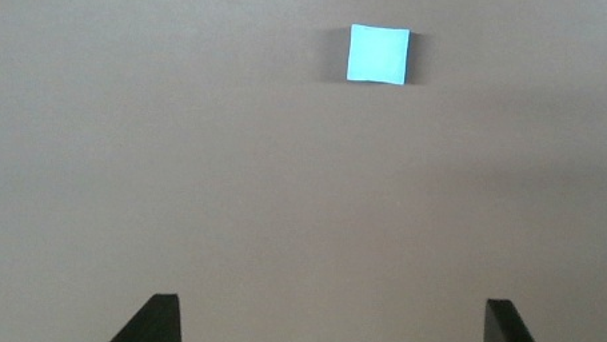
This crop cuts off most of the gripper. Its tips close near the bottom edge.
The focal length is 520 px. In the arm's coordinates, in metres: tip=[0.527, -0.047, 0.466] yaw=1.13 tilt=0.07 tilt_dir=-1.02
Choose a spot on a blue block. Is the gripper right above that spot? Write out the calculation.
Blue block: pixel (378, 50)
Where the gripper would land: (372, 128)
Gap right in the picture ≈ 0.011 m
Gap up in the picture ≈ 0.091 m
Picture right, in the arm's axes = (cos(yaw), sin(yaw)) = (cos(1.13), sin(1.13)) = (0.427, 0.904)
Picture up, in the arm's axes = (-sin(yaw), cos(yaw)) = (-0.904, 0.427)
Move = gap right × picture right + gap up × picture up = 0.011 × (0.427, 0.904) + 0.091 × (-0.904, 0.427) = (-0.078, 0.049) m
New position = tip + move = (0.527, -0.047) + (-0.078, 0.049) = (0.449, 0.002) m
Distance to move = √((-0.078)² + 0.049²) = 0.092 m
Lined up (within 0.02 m)? 0.092 ≥ 0.02, so no
